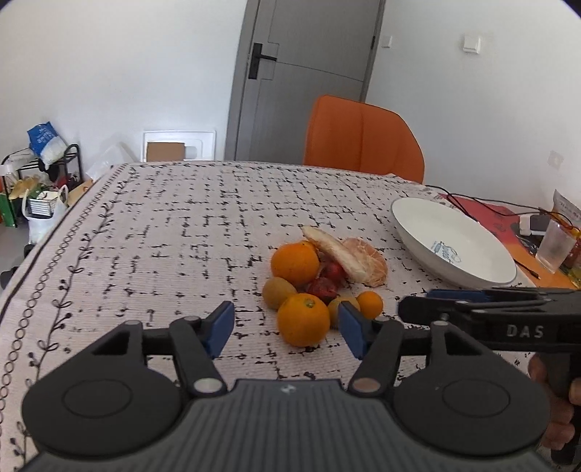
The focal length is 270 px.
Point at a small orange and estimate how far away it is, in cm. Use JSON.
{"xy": [303, 321], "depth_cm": 17.7}
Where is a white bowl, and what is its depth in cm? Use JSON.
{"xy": [449, 243], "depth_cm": 35.7}
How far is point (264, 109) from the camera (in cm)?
152.6
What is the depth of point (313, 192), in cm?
41.9
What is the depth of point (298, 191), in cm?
41.1
